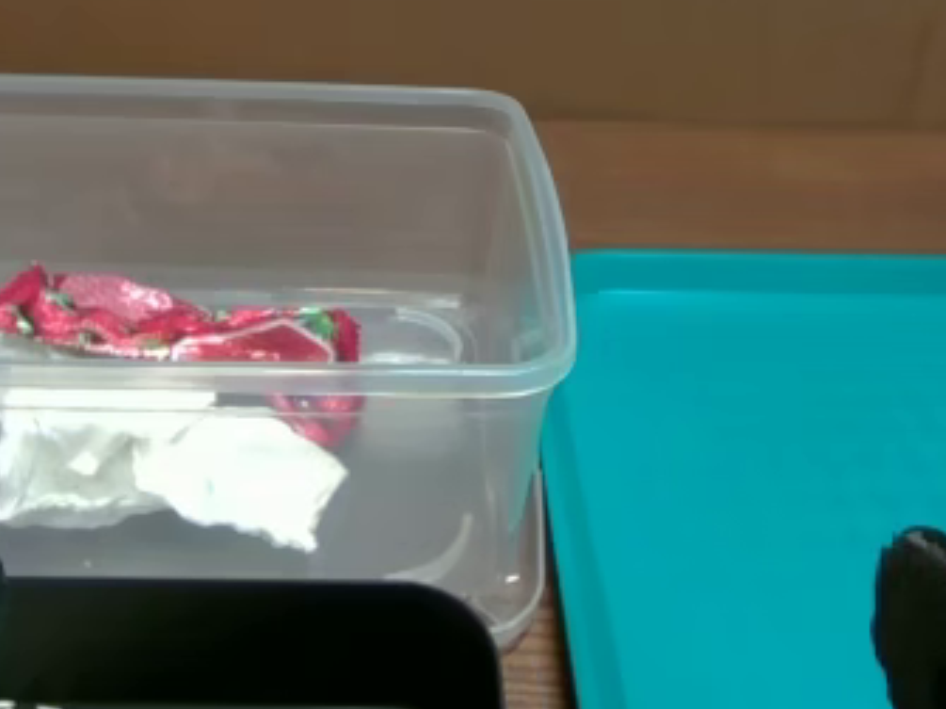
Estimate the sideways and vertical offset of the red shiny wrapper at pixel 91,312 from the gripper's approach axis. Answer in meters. 0.130 m to the left; 0.101 m down.
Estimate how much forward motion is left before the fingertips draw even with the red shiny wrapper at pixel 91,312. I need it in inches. Approximately 8.7 in.
